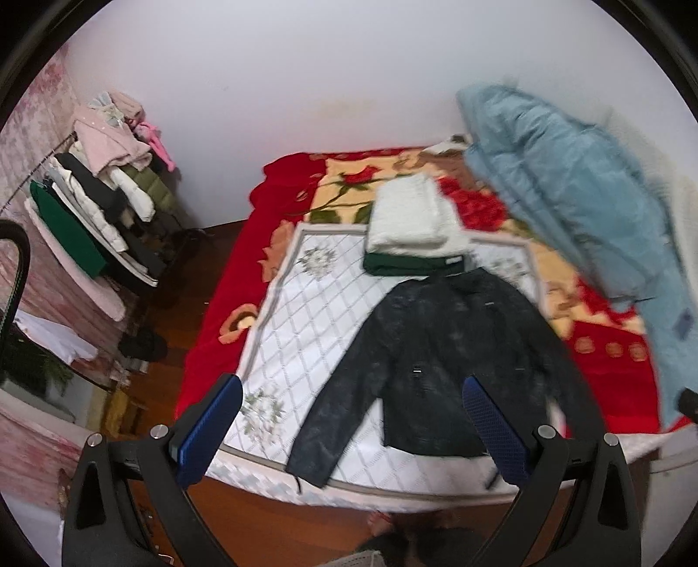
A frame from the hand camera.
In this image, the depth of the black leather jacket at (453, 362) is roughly 0.637 m.
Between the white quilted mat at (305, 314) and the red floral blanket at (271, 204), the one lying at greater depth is the red floral blanket.
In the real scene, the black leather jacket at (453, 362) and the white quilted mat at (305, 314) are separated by 0.451 m, point to point.
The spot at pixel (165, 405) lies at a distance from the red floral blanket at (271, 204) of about 1.216 m.
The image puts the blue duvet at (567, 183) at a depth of 0.579 m.
